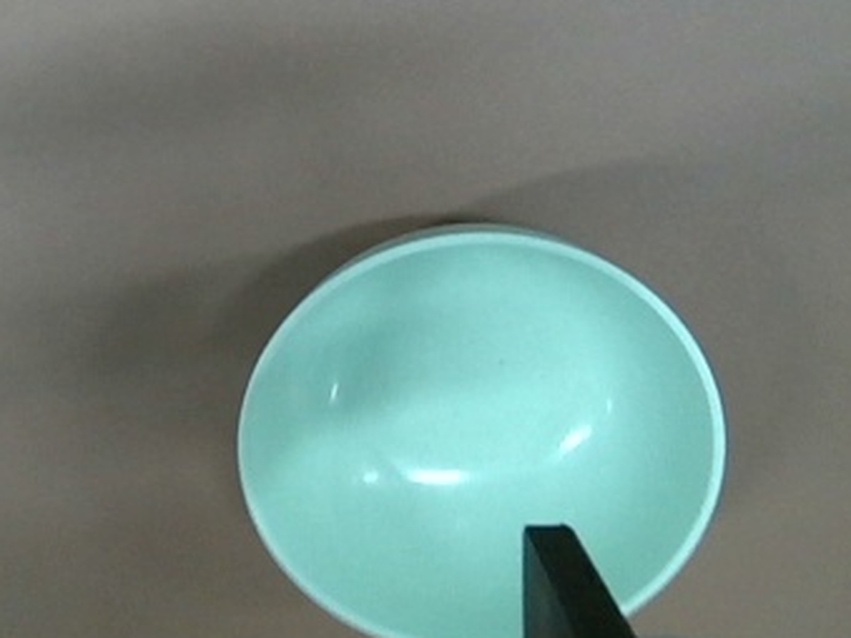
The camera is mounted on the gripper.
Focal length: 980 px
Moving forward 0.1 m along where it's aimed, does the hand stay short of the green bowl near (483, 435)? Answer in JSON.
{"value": true}
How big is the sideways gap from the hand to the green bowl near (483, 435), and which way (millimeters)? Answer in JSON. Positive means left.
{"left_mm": -72}
